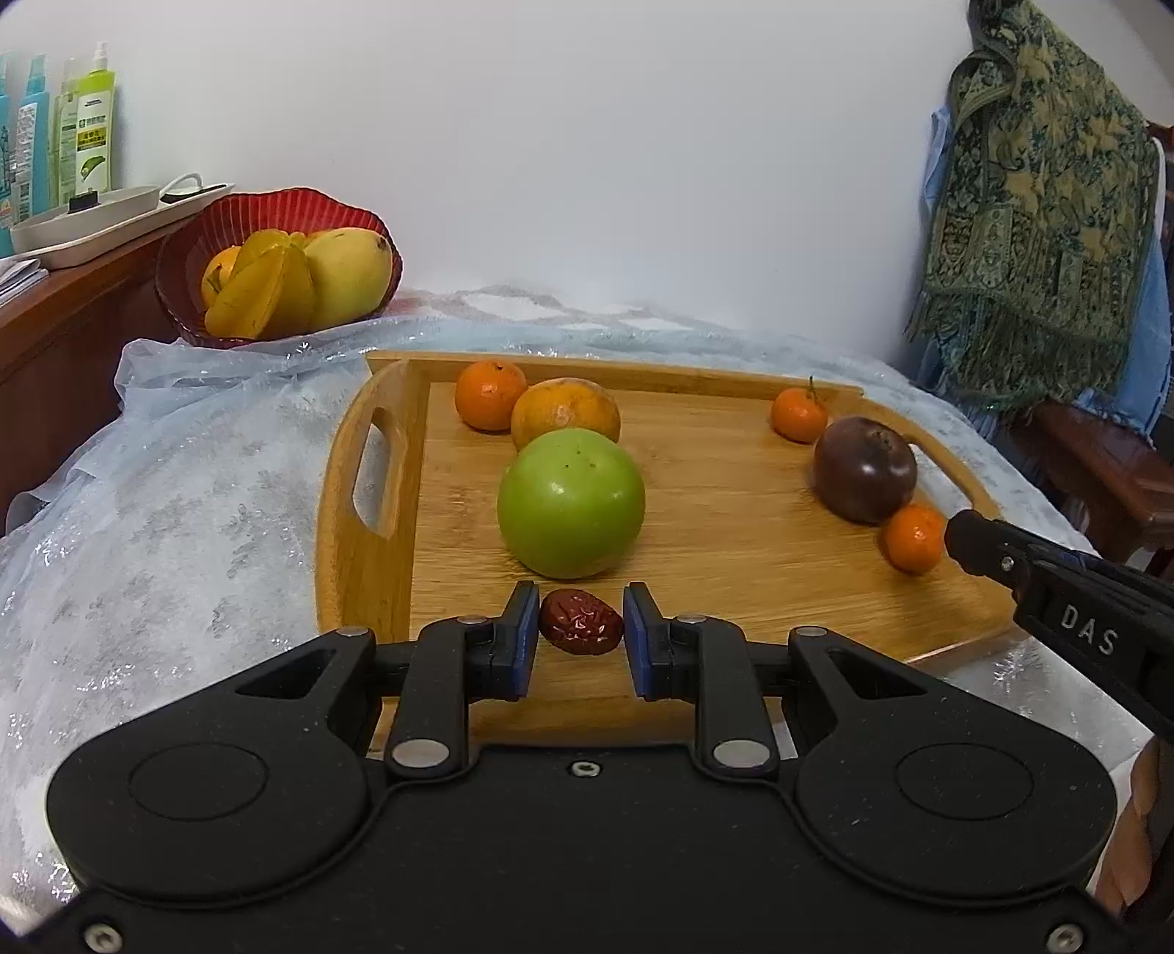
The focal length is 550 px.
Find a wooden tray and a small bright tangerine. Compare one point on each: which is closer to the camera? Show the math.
Wooden tray: at (371, 558), depth ~ 19.3 cm
Small bright tangerine: at (490, 395), depth ~ 29.0 cm
Compare the depths: 19.3 < 29.0
Answer: wooden tray
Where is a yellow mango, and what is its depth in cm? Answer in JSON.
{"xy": [345, 276], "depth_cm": 36.3}
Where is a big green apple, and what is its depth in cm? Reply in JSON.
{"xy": [571, 503], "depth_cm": 19.6}
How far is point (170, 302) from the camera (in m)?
0.32
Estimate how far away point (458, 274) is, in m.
0.62
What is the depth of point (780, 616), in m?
0.22
